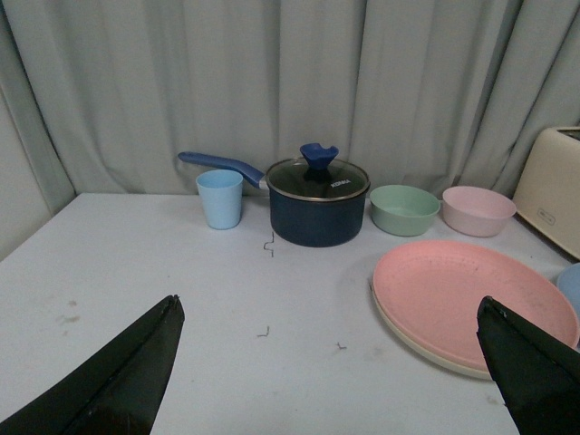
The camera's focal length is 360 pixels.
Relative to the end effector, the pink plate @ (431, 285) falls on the right.
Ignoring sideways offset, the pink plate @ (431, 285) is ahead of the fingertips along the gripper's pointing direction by 30.2 cm.
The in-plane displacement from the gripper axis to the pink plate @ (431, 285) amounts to 18.3 cm right and 24.7 cm down.
